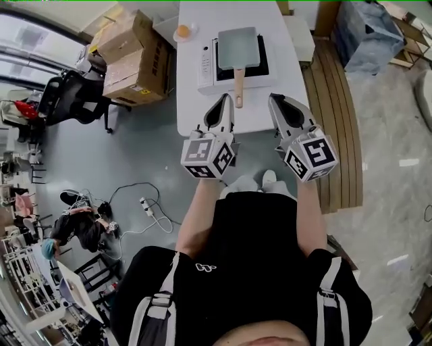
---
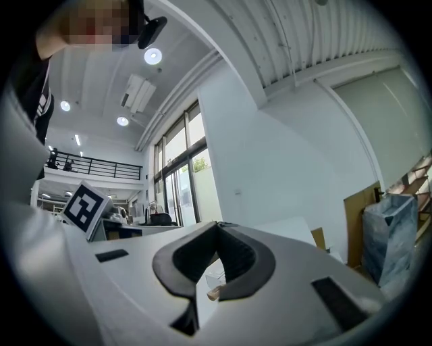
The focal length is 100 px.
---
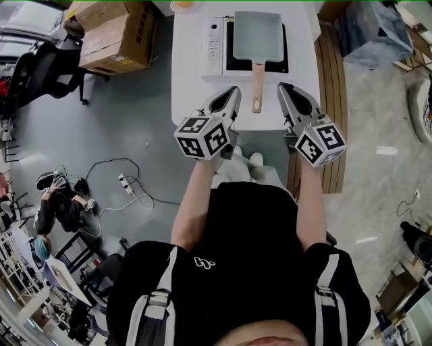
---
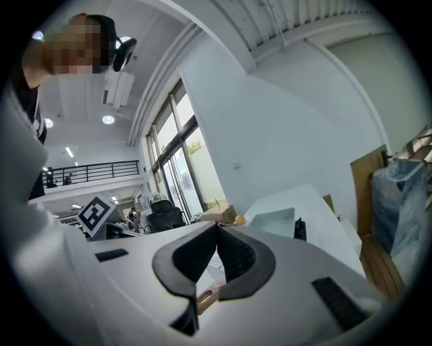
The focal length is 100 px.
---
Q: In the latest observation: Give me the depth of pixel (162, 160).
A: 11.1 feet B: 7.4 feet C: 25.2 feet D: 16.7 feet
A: A
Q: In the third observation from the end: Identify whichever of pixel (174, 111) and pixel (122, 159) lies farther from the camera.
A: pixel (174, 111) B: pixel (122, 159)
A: B
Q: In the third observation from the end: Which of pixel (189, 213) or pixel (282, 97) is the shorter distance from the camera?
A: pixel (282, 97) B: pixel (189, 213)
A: A
